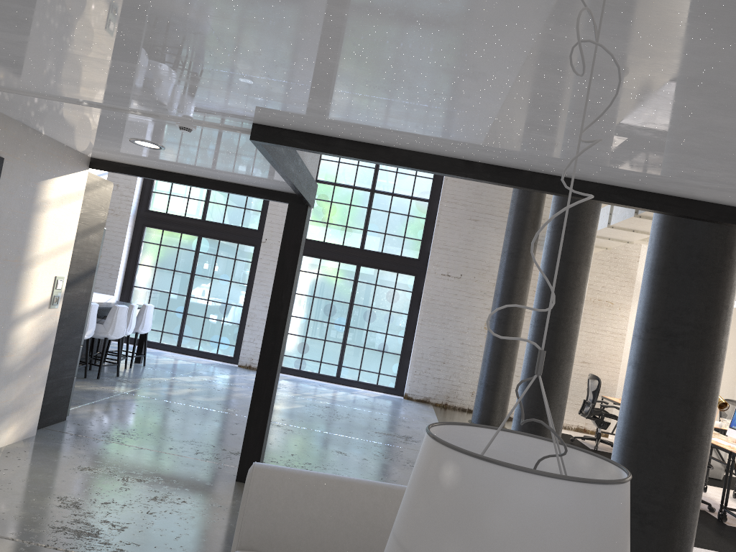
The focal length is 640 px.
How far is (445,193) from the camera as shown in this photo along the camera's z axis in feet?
37.4

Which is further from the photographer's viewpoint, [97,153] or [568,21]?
[97,153]

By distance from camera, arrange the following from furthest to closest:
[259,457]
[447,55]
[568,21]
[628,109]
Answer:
[259,457] > [628,109] > [447,55] > [568,21]

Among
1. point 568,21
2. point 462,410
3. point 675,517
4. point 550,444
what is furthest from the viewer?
point 462,410

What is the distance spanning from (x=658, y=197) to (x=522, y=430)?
4.32 metres

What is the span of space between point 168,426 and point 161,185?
6.89m

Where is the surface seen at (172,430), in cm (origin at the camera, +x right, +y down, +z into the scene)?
(-186, 138, 606)

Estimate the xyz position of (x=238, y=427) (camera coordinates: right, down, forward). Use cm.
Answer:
(-137, 149, 672)

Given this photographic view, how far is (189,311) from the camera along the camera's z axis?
1185cm

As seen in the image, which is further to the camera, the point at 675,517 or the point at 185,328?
the point at 185,328

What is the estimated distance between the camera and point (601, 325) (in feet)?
36.7

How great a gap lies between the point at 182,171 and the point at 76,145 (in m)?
0.77

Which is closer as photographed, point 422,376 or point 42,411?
point 42,411

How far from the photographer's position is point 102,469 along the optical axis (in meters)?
4.60

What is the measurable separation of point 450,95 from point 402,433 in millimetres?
6362

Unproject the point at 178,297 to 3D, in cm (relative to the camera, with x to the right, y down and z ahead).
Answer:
(-352, 22, 1186)

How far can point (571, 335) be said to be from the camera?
22.3 feet

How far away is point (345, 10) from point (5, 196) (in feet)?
11.2

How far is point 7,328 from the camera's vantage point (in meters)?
4.48

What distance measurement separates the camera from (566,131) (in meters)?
2.35

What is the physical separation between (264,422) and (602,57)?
3.88 meters

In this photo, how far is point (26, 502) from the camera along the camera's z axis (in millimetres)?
3777

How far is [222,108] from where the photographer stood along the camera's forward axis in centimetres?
292
